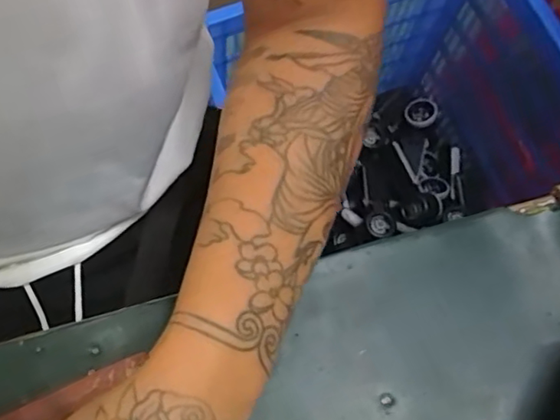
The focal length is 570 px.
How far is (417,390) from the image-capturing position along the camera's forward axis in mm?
358

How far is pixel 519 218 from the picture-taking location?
0.381 metres

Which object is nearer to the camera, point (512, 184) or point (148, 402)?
point (148, 402)

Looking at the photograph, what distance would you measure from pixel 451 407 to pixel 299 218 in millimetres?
163

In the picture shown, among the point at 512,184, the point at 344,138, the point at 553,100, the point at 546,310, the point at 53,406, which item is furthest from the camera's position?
the point at 512,184

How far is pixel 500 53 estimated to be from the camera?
94.6 centimetres

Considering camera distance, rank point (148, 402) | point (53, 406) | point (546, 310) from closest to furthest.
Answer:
1. point (148, 402)
2. point (53, 406)
3. point (546, 310)

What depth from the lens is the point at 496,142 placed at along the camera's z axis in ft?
3.354

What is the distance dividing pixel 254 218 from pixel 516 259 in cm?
19.1

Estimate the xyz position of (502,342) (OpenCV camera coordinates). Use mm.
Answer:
(142, 85, 371)

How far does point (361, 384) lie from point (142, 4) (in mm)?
244

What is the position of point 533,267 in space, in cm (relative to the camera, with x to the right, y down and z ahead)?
(16.0, 3.8, 37.7)

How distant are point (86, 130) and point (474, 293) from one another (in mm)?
267

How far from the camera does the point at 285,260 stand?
0.283 metres

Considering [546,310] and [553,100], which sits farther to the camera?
[553,100]

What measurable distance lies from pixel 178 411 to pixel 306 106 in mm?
172

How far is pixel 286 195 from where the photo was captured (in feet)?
0.971

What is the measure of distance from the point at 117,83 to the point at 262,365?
17.0cm

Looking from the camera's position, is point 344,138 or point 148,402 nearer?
point 148,402

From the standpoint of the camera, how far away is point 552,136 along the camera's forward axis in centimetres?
89.9

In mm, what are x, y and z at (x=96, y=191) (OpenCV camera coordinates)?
(-129, -12, 395)

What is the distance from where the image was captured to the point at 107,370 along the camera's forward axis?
0.286m

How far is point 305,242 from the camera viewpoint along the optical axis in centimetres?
29.5
